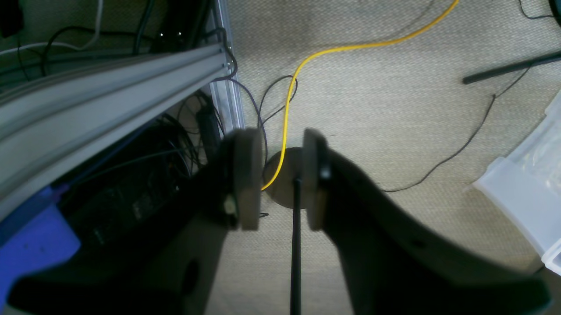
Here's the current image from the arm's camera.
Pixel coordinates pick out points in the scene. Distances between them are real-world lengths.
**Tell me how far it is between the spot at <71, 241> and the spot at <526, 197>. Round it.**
about 87 cm

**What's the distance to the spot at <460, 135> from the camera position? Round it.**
about 64 cm

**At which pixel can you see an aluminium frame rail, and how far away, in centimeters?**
<114, 88>, 23 cm

